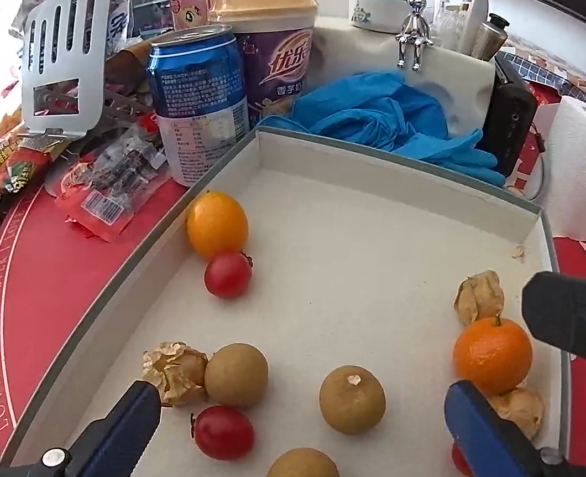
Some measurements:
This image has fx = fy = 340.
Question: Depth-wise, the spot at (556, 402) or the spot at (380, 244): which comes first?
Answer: The spot at (556, 402).

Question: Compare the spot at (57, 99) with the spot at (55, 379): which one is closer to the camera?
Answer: The spot at (55, 379).

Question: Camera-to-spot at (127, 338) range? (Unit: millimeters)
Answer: 152 mm.

